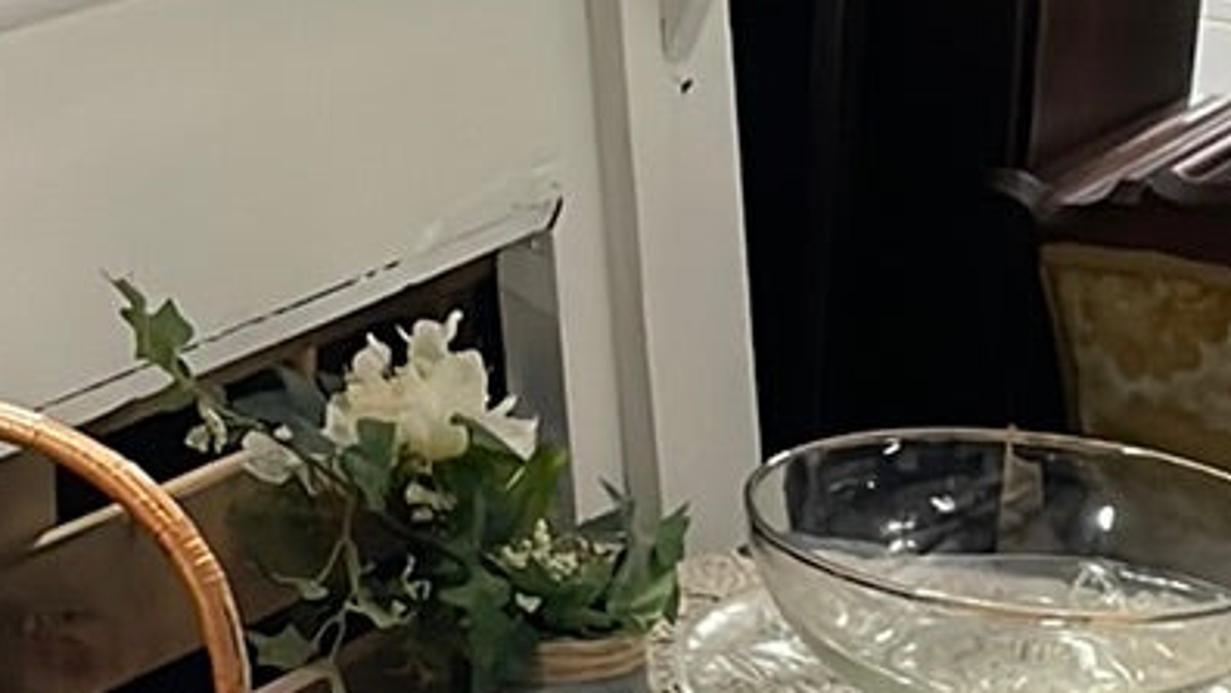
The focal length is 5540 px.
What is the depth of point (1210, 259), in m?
2.982
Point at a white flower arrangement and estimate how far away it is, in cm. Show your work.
Location: (418, 508)
Edges: (129, 340), (648, 629)
Apparent span = sqrt((648 - 129)^2 + (629 - 340)^2) = 594 px
Actual span: about 27.3 cm
Depth = focal length * actual span / apparent span = 5540 * 27.3 / 594 = 254.6 cm
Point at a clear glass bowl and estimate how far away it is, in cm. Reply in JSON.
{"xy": [1024, 570], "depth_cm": 281.4}
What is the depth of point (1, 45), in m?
2.460
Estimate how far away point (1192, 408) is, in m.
3.016
